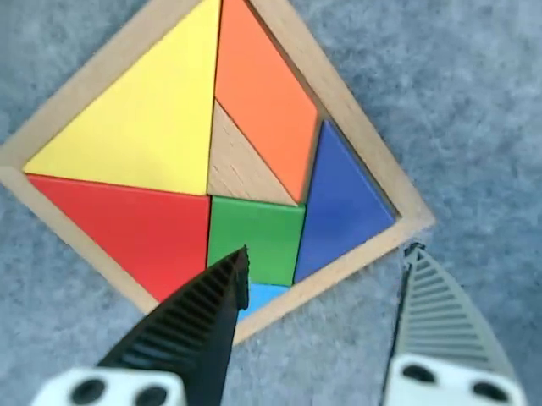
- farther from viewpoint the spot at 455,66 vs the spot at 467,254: The spot at 467,254.
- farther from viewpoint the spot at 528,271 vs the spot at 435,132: The spot at 528,271.
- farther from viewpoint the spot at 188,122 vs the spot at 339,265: The spot at 339,265.
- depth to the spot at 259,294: 0.157 m.
